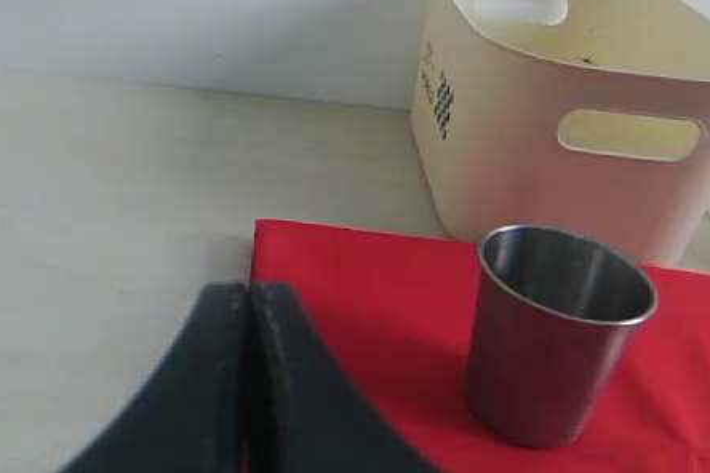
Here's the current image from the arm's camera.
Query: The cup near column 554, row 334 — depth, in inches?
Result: It's 12.8 in away.
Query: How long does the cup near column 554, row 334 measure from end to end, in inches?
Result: 3.9 in end to end.
